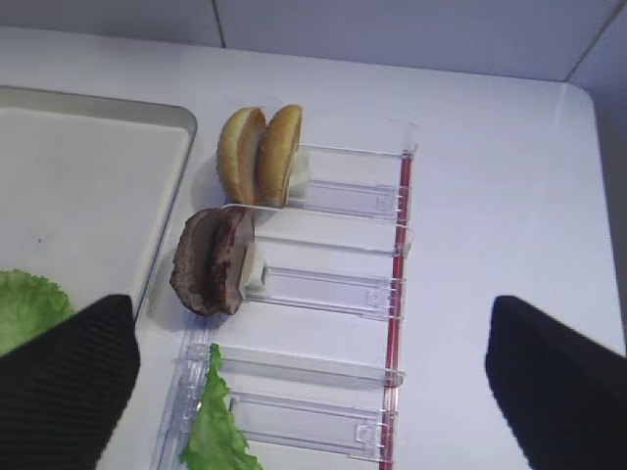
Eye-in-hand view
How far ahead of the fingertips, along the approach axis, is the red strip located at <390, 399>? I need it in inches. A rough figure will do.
9 in.
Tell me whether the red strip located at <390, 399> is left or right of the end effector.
Right.
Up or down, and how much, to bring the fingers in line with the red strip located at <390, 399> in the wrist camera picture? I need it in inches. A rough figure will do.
Down 9 in.
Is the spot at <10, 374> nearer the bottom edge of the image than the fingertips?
Yes.
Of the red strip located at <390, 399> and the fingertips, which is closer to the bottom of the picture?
The red strip located at <390, 399>.
